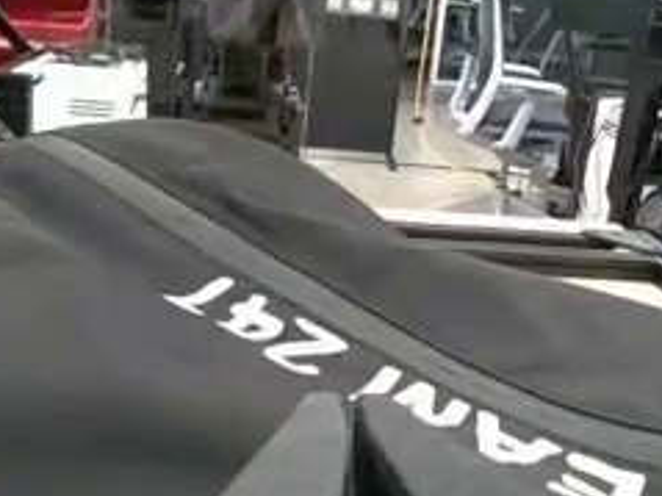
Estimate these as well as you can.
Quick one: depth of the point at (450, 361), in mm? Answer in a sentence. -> Relative to the camera, the point at (450, 361) sits at a depth of 346 mm.
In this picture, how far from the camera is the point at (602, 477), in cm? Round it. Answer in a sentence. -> Looking through the camera, the point at (602, 477) is about 30 cm away.
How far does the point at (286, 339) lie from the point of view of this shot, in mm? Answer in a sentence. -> Seen from the camera, the point at (286, 339) lies at a depth of 342 mm.
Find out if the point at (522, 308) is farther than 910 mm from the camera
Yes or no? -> no
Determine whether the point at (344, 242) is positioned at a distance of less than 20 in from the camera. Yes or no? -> yes
